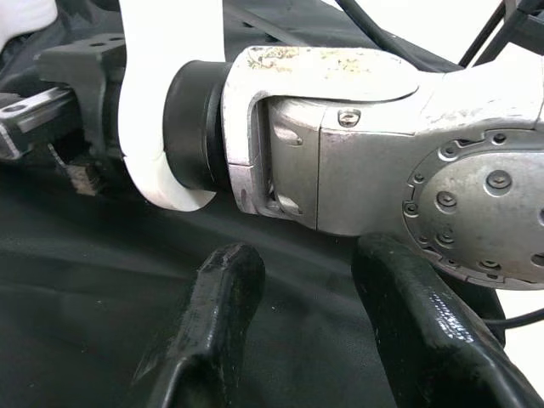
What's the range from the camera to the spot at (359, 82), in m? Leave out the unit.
0.088
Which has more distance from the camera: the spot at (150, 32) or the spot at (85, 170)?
spot at (85, 170)
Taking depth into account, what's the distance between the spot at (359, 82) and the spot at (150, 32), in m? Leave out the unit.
0.056
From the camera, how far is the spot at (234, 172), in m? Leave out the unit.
0.100
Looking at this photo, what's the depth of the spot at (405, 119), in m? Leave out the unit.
0.086
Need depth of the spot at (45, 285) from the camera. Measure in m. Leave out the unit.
0.126
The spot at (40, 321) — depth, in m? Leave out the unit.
0.118
